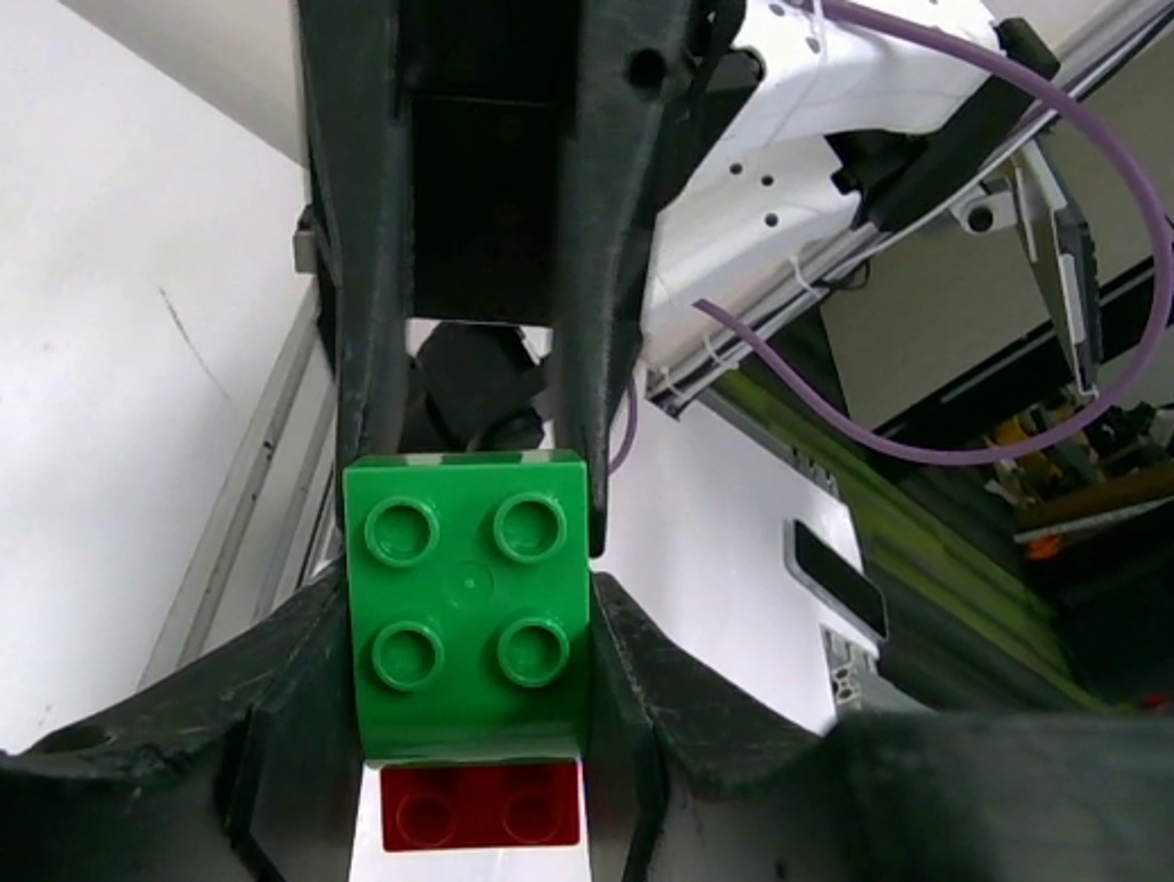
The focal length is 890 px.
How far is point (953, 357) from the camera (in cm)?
353.9
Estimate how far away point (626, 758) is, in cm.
8.6
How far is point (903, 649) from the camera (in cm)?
305.3
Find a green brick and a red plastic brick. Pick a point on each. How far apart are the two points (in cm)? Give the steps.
Green brick: pixel (463, 543), depth ~ 11.7 cm
Red plastic brick: pixel (470, 806), depth ~ 13.1 cm
Offset in the image plane ~ 4.0 cm
Depth offset = 13.1 - 11.7 = 1.4 cm
Total distance = sqrt(offset in the image plane**2 + depth offset**2) = sqrt(4.0**2 + 1.4**2) = 4.2 cm
